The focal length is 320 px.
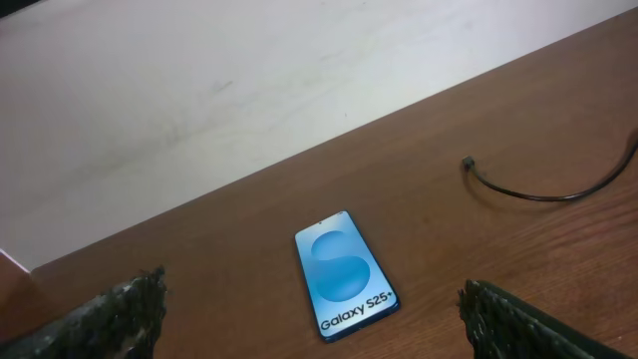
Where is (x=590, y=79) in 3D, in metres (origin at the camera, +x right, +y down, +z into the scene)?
(0.397, -0.148, 0.469)

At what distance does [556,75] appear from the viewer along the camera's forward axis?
1.690 feet

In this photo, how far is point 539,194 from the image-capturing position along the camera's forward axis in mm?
324

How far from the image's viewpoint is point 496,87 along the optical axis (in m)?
0.558

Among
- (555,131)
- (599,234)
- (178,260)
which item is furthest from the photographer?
(178,260)

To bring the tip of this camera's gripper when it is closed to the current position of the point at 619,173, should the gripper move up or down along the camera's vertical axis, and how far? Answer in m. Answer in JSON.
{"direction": "up", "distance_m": 0.041}

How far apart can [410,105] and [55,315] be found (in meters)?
0.685

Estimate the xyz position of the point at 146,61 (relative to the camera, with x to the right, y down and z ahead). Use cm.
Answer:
(-28.3, -19.4, 52.3)

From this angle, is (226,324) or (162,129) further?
(162,129)

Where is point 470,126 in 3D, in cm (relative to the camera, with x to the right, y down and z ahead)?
(22.6, -8.1, 48.4)

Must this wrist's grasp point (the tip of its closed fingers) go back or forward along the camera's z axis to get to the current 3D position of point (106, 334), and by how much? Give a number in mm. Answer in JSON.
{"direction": "back", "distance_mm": 21}

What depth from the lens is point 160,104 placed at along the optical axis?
556mm

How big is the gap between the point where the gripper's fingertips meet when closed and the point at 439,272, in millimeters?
231

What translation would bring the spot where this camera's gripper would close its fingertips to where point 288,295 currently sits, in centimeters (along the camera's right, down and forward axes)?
(-3.1, 8.7, 24.2)

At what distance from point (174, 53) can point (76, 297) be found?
1.361ft

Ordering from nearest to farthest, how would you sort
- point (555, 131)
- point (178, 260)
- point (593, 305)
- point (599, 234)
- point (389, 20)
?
point (593, 305), point (599, 234), point (555, 131), point (178, 260), point (389, 20)

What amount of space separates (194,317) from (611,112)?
0.550 m

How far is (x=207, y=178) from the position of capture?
63.0cm

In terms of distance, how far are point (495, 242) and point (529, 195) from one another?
0.236 feet

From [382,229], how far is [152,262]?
0.364m

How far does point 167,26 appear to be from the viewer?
0.506 metres

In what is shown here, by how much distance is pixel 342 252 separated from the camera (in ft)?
1.143

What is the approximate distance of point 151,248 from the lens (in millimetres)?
539

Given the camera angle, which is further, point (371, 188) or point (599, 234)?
point (371, 188)

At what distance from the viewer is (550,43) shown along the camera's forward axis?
2.058 feet

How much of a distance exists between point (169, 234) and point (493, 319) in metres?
0.567

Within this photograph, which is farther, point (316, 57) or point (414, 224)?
point (316, 57)
